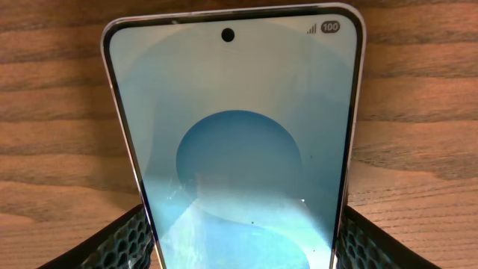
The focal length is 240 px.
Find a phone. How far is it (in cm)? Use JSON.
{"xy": [234, 81], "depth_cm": 6.9}
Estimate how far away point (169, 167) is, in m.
0.081
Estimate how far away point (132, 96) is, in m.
0.073
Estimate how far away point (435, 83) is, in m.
0.074
